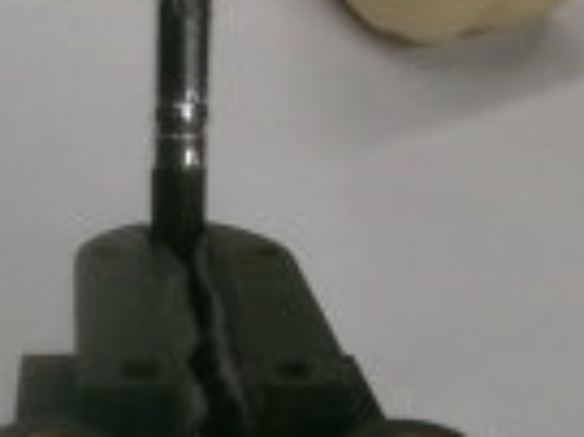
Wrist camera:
> Kindly provide the distance between the spot at 196,45 and the spot at 309,214. Answer in cm. No need to be exact. Reply in plain English.
From the spot at 196,45 to the spot at 309,214 it is 14 centimetres.
> Depth to the spot at 404,266, please. Answer in cm. No need to be exact. Reply in plain English.
The range from the camera to the spot at 404,266 is 24 centimetres.
> Check whether the distance from the camera to the spot at 196,45 is below 5.4 centimetres. Return a boolean.
False
> Checking: how far is the spot at 348,2 from the spot at 231,365, in cm? No need to be exact. Reply in plain English.
The vector from the spot at 348,2 to the spot at 231,365 has a length of 23 centimetres.
